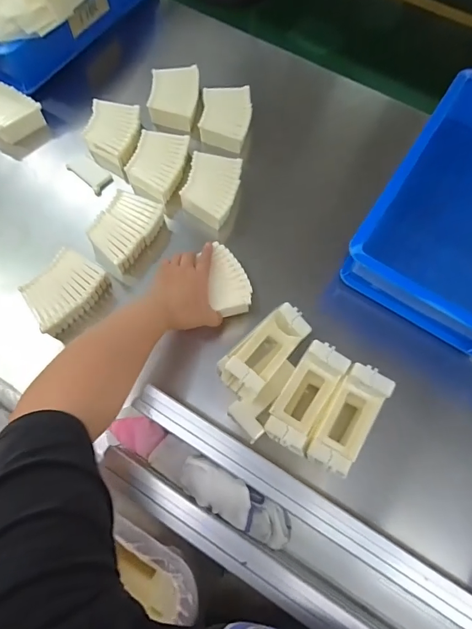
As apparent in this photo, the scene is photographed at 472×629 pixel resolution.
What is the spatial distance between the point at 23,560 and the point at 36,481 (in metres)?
0.05

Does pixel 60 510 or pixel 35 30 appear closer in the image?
pixel 60 510

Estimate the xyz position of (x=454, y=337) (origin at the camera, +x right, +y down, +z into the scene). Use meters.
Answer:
(0.310, 0.033, 0.572)

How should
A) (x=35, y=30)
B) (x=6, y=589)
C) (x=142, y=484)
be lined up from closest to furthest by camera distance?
1. (x=6, y=589)
2. (x=142, y=484)
3. (x=35, y=30)

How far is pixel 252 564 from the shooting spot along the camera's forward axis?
0.40 m

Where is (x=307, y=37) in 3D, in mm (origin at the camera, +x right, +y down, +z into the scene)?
(336, -1295, 1888)

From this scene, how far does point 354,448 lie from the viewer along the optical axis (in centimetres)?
47.7

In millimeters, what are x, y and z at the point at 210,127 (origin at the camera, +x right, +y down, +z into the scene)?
(-43, -317, 683)

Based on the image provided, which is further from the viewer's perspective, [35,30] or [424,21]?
[424,21]

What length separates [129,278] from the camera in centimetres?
62.5

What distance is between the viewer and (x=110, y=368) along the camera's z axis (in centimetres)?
37.9

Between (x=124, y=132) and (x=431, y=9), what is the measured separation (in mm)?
2290

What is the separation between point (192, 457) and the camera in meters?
0.41

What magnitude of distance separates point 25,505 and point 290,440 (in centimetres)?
29.8

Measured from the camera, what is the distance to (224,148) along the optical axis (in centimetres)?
69.7

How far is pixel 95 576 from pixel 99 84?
3.079 ft

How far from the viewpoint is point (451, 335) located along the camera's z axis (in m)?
0.57

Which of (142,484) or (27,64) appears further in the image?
(27,64)

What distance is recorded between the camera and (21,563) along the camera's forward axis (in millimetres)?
203

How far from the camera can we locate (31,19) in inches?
25.38

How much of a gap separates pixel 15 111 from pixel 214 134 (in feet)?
1.12

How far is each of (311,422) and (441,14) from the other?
2488mm

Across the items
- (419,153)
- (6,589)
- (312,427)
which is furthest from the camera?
(419,153)
